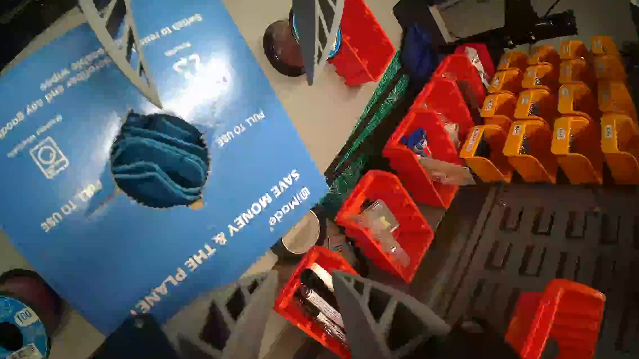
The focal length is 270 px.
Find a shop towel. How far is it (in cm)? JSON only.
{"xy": [161, 162], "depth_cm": 16.7}
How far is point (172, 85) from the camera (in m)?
0.15
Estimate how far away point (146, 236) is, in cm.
15.0
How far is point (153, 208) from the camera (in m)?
0.15
